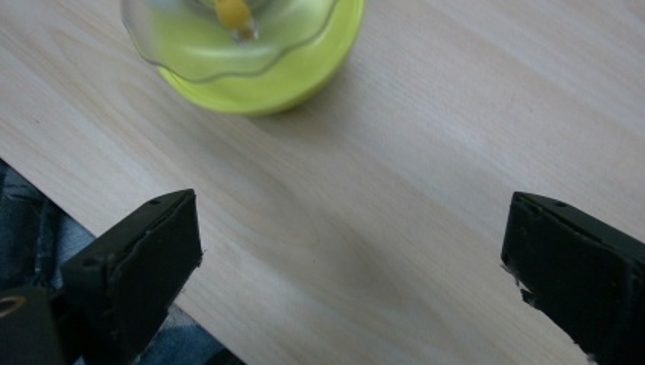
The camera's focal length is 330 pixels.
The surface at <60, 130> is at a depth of 7 inches.
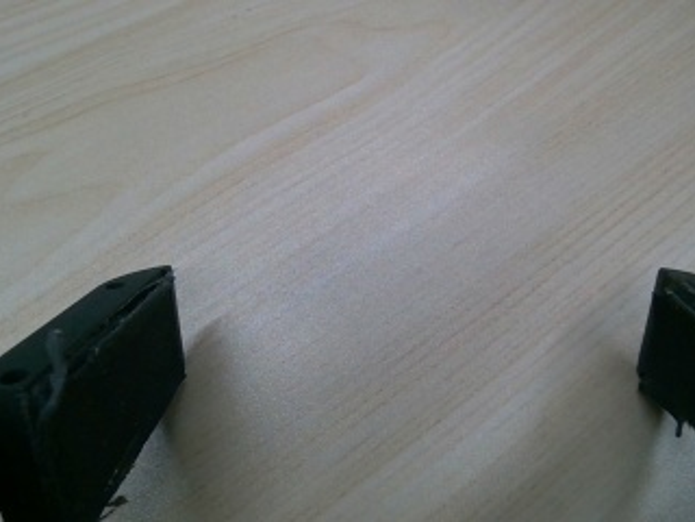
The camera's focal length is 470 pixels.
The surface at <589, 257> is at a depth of 4 inches.
